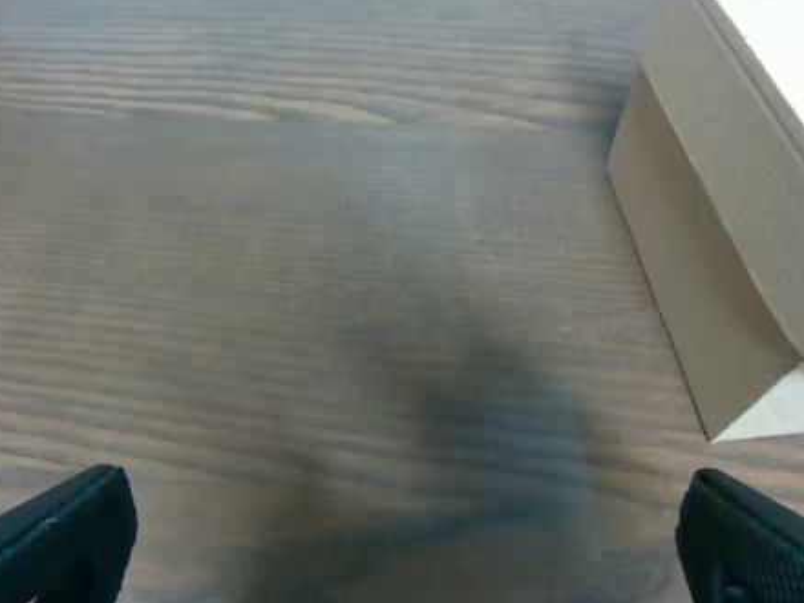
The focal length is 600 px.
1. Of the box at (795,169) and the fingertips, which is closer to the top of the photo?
The box at (795,169) is nearer the top of the photo than the fingertips.
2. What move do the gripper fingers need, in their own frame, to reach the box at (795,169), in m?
Move 0.096 meters to the right, 0.036 meters up and 0.070 meters forward.
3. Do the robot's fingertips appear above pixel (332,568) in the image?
Yes.
